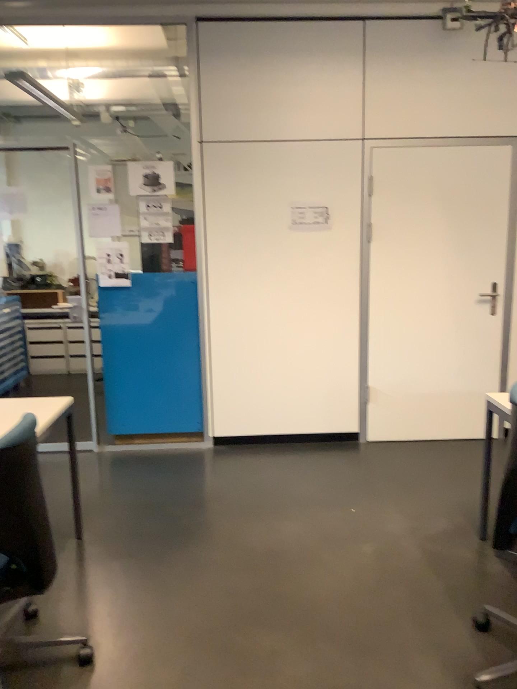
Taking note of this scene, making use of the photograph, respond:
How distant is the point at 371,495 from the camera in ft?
10.7

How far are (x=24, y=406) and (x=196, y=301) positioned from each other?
180cm

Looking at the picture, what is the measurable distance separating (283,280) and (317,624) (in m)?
2.29

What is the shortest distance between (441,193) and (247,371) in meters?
1.79

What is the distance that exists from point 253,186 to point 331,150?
1.84 ft

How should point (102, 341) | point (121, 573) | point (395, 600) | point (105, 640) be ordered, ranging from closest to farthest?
point (105, 640) → point (395, 600) → point (121, 573) → point (102, 341)

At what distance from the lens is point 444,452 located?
3.91 m

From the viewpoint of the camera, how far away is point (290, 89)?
369 centimetres

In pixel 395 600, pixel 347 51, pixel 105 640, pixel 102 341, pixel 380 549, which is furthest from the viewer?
pixel 102 341

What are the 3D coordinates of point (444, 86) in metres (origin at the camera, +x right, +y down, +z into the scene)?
(1.20, -1.66, 3.72)

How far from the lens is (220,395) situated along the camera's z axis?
4.05m

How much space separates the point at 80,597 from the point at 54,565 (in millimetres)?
553

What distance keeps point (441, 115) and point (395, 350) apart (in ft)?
5.19

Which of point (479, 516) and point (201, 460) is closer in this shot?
point (479, 516)

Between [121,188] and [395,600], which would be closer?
[395,600]

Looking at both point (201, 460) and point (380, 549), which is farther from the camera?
point (201, 460)

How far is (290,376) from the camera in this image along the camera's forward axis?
4.05m

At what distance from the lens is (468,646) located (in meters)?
2.08

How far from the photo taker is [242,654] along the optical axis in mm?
2051

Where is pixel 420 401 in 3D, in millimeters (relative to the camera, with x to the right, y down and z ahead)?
(1155, 422, 4125)

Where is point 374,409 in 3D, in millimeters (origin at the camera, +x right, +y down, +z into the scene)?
(823, 478, 4109)

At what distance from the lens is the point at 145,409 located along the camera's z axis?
4.08m

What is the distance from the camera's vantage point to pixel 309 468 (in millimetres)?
3672
